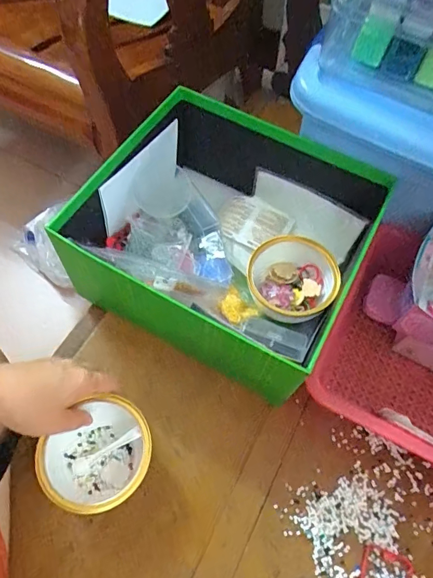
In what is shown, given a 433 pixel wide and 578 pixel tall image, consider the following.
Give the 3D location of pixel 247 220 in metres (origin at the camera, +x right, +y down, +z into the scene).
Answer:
(0.040, -0.090, 0.544)

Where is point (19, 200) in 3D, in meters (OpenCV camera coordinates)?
(-0.688, -0.308, 1.452)

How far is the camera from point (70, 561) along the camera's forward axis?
0.38m

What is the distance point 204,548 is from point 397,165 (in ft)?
1.37

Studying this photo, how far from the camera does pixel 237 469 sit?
424 millimetres

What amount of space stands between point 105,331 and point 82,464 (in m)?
0.15

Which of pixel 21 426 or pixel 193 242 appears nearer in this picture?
pixel 21 426

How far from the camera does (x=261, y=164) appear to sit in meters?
0.51

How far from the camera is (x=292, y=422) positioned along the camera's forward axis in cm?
44.9

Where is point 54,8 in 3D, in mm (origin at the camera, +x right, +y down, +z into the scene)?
(-314, -543, 806)

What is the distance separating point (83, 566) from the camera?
377mm

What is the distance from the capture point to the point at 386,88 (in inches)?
16.56

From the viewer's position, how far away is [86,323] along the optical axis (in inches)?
19.96

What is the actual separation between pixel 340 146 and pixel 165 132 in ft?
0.69

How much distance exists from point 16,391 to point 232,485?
0.23 m

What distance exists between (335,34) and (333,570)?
20.15 inches

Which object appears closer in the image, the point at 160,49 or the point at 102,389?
the point at 102,389

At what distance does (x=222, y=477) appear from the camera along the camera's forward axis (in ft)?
1.38

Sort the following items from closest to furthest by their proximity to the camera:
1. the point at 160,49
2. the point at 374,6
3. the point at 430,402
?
the point at 374,6 < the point at 430,402 < the point at 160,49

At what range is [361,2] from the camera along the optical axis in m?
0.38

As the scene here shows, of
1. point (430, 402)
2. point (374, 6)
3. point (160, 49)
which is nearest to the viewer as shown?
point (374, 6)

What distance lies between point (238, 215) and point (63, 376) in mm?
299
